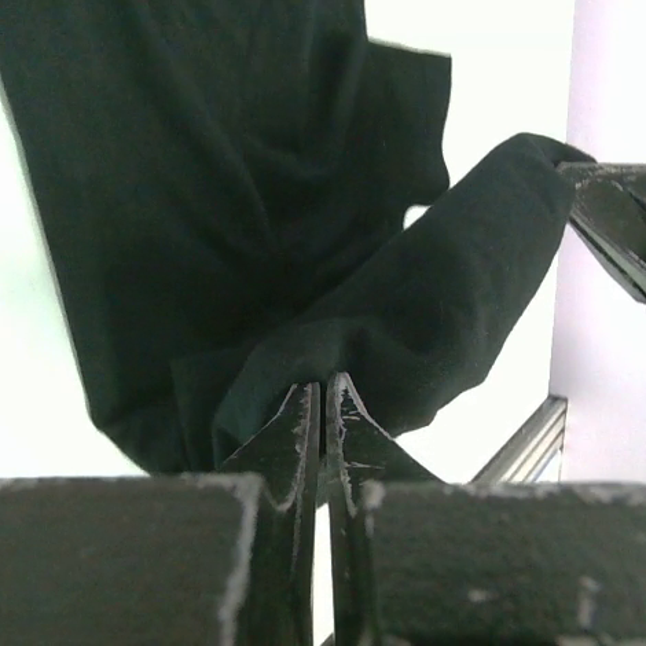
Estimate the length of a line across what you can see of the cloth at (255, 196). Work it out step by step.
Real span: about 20.5 cm
Edges: (46, 237), (549, 140)
Span in the image = sqrt((549 - 46)^2 + (237 - 140)^2) = 512 px
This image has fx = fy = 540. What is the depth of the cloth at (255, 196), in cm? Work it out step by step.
Depth = focal length * real span / span in the image = 540 * 20.5 / 512 = 21.6 cm
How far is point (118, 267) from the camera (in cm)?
20.0
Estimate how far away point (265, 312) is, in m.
0.26
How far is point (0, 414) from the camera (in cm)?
18.2
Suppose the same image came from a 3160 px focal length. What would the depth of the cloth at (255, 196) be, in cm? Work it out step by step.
Depth = focal length * real span / span in the image = 3160 * 20.5 / 512 = 126.5 cm
